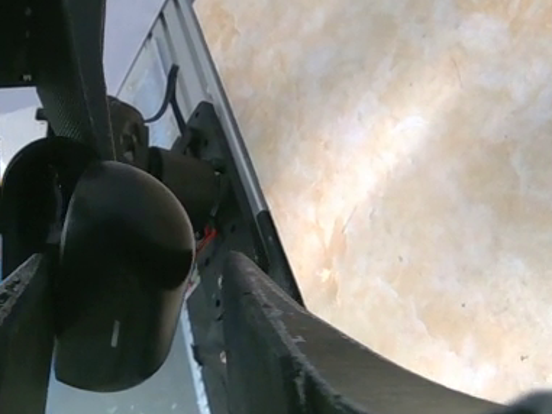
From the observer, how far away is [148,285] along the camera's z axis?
0.123 meters

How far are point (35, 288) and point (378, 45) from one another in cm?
33.0

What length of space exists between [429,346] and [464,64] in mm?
146

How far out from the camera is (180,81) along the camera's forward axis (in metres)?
0.640

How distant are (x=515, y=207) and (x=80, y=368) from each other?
23.3cm

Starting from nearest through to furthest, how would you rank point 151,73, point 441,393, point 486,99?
point 441,393
point 486,99
point 151,73

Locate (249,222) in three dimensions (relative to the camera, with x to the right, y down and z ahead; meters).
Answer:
(-0.021, 0.011, 0.470)

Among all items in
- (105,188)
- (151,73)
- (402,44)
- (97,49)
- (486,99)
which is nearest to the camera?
(105,188)

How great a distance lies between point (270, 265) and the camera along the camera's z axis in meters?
0.452

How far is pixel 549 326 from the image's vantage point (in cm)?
28.5

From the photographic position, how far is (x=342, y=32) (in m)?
0.438

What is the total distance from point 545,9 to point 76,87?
0.249 metres

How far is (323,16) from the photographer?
45.8 centimetres

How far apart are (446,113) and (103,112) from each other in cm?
24.3

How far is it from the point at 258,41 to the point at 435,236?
0.856 feet

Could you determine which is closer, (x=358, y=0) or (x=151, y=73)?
(x=358, y=0)

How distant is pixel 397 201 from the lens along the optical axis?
36.7 centimetres

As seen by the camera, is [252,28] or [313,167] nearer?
[313,167]

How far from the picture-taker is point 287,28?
0.497 metres

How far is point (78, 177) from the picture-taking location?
0.130m

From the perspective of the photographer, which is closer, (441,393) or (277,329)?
(441,393)

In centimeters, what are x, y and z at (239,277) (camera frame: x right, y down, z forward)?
(-0.8, 1.4, 13.0)

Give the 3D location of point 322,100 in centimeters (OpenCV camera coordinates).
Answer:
(3.0, -7.3, 44.1)
